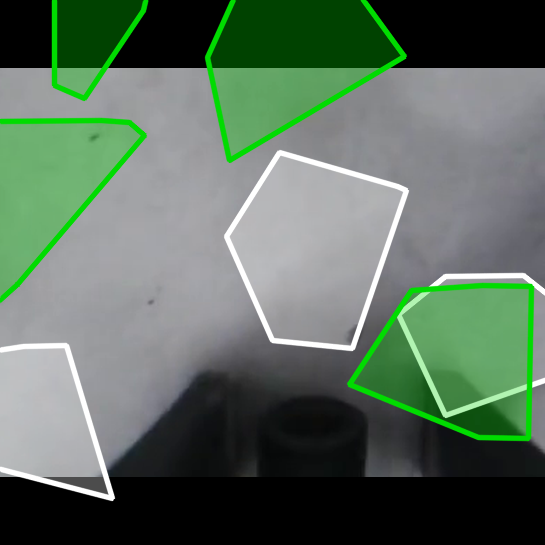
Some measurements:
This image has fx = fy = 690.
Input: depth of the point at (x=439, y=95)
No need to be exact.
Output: 11 cm.
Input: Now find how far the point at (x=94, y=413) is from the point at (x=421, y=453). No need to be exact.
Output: 6 cm.
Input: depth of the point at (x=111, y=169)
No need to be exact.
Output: 11 cm.
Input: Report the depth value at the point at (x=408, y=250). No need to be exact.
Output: 11 cm.
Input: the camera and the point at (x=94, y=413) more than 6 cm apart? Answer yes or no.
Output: Yes.
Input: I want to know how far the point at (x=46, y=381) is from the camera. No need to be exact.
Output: 12 cm.
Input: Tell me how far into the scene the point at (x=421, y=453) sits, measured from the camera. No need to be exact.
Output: 12 cm.
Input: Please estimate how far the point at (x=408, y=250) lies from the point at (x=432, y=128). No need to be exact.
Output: 2 cm.
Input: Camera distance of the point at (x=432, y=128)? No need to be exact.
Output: 11 cm.
